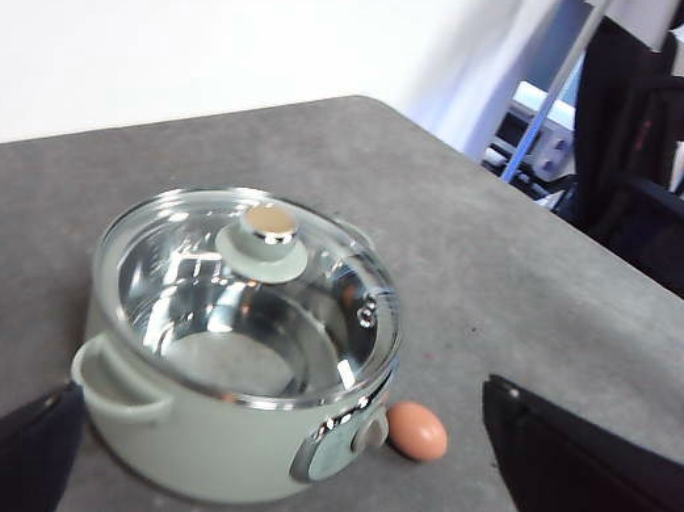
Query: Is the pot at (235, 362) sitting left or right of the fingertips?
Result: The answer is left.
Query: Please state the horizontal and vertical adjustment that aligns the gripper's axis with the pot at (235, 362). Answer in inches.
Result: Shift 1.8 in left and 8.0 in down.
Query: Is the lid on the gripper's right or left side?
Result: The answer is left.
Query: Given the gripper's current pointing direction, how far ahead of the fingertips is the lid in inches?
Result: Approx. 16.4 in.
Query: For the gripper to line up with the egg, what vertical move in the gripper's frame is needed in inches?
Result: Looks like 9.3 in down.
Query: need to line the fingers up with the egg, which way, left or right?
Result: Right, as far as I can tell.
